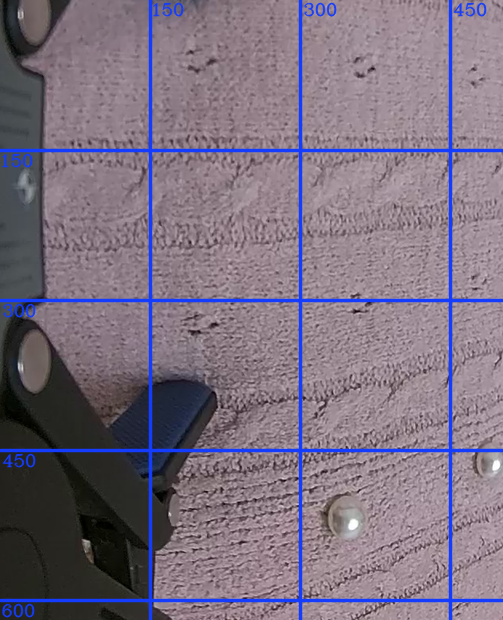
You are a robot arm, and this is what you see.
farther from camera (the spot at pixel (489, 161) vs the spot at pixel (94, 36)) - The spot at pixel (489, 161).
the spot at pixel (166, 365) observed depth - 14.9 cm.
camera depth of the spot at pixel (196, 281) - 14.9 cm.
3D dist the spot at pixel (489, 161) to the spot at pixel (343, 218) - 6.4 cm.
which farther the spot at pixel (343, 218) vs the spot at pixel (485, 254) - The spot at pixel (485, 254).
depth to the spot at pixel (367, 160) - 16.6 cm.
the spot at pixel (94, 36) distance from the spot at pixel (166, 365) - 8.2 cm.
